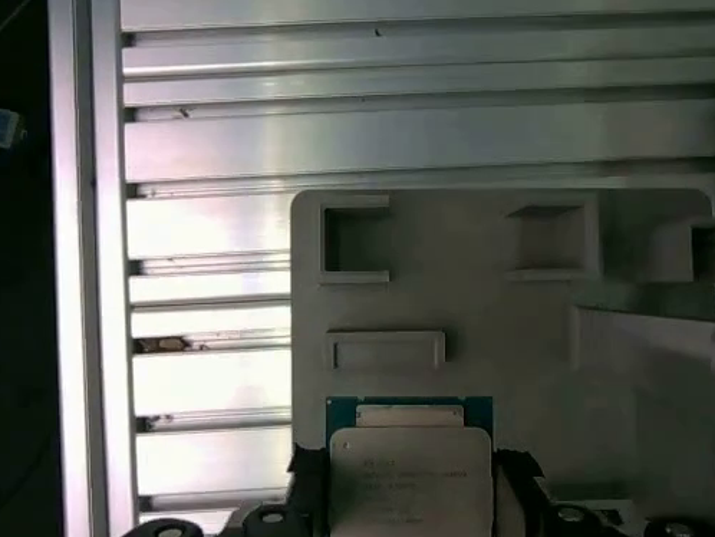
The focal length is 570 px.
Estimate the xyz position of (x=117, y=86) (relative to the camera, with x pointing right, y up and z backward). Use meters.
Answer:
(-0.124, 0.094, -0.294)

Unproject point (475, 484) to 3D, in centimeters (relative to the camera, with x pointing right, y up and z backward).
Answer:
(3.1, -5.6, -14.8)

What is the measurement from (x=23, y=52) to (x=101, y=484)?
3.626 ft

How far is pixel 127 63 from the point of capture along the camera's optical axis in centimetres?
29.4

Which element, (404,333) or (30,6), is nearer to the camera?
(404,333)

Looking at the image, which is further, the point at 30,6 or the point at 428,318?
the point at 30,6

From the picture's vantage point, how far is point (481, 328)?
285 millimetres

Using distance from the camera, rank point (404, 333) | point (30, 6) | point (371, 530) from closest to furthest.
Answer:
point (371, 530) → point (404, 333) → point (30, 6)

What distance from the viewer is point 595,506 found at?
26.2 centimetres

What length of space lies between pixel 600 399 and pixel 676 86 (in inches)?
6.72

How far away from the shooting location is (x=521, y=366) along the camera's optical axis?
0.934 feet

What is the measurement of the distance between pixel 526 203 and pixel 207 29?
18.7 cm

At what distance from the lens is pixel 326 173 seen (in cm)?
29.2

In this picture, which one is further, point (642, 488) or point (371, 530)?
point (642, 488)

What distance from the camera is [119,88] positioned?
11.64 inches

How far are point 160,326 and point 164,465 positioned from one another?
7.0 cm

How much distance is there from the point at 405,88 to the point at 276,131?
0.232 feet

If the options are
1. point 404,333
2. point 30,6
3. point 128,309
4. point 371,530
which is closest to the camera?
point 371,530

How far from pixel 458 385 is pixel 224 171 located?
6.33 inches

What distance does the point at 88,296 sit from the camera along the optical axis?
0.29 metres

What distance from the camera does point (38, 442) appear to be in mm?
1104

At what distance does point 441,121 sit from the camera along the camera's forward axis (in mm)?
293

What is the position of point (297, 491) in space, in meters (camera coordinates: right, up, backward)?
(-0.014, -0.051, -0.132)
